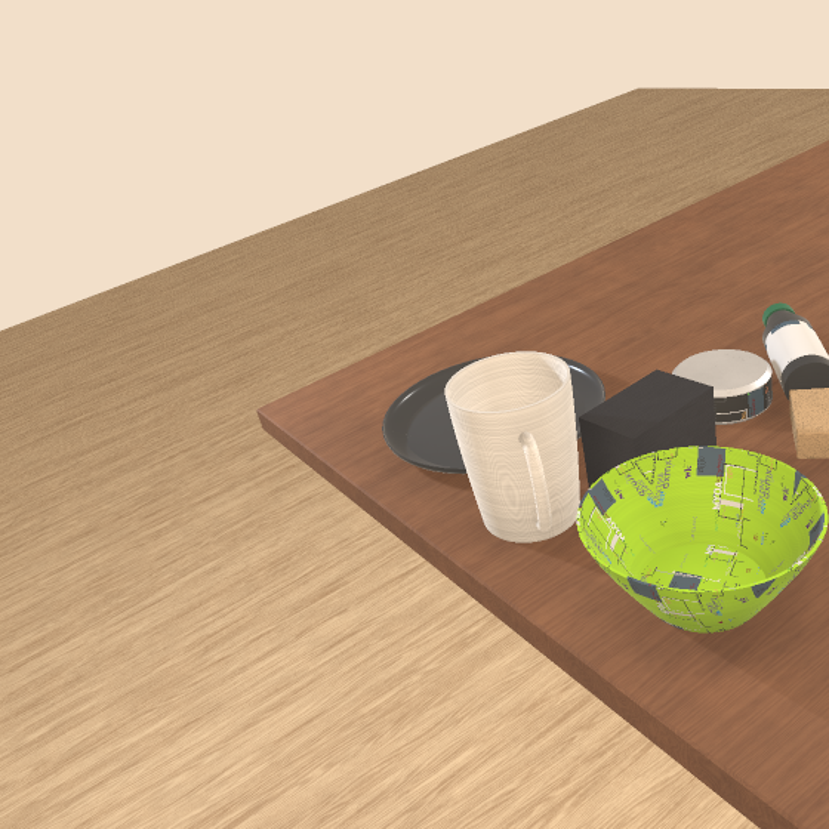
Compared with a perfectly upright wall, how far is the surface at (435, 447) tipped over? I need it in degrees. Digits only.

90

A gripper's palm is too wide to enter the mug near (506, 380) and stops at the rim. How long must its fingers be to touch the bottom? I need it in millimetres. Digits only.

116

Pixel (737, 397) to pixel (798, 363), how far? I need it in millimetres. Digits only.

59

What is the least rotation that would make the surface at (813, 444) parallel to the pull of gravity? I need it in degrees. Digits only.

0

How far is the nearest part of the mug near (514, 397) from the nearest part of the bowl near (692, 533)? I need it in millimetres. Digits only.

26

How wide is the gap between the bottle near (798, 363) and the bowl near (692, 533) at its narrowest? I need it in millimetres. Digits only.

173

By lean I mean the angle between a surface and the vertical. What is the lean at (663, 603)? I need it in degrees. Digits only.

28

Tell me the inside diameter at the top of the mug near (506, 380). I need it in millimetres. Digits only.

91

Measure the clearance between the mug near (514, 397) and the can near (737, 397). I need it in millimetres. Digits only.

137

